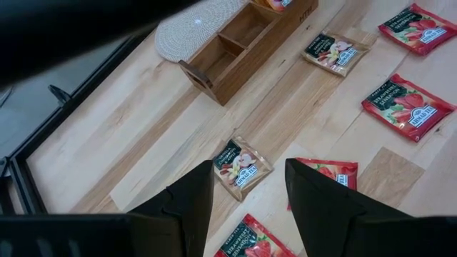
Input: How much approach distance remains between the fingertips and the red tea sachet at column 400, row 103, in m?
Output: about 0.181 m
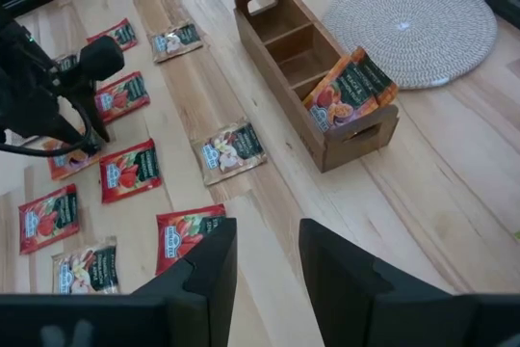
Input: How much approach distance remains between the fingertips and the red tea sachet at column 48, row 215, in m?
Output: about 0.235 m
